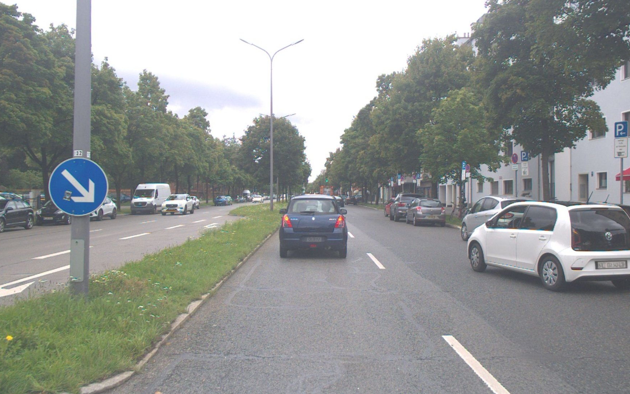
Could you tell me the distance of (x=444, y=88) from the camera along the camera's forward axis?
3838 cm

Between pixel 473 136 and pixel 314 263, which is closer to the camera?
pixel 314 263

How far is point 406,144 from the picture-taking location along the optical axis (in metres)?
43.5

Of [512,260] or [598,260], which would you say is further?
[512,260]

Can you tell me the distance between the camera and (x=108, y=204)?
6.31m

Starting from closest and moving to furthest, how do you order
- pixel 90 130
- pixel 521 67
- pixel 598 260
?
1. pixel 598 260
2. pixel 521 67
3. pixel 90 130

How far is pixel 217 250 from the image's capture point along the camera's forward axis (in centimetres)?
1300

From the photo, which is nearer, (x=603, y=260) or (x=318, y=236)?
(x=603, y=260)

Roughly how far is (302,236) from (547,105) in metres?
10.9

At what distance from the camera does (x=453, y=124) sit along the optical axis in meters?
33.0

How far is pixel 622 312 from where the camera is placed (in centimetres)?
814

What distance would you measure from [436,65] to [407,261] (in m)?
27.2

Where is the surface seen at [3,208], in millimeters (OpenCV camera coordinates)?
(-3202, 114, 6009)

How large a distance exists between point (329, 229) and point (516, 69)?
419 inches

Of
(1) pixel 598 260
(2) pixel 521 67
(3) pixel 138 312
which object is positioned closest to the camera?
(3) pixel 138 312

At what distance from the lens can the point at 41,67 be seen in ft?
105

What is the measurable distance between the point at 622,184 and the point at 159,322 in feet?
99.0

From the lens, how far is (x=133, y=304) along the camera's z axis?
6168 mm

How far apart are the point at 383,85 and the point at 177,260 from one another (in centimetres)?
4944

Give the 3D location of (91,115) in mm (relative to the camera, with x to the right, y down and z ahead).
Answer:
(-13902, -4820, 36150)

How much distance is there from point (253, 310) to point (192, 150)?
64.9 metres

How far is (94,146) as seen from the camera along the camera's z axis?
118ft

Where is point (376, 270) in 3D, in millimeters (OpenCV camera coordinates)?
(1291, 1470, 12162)
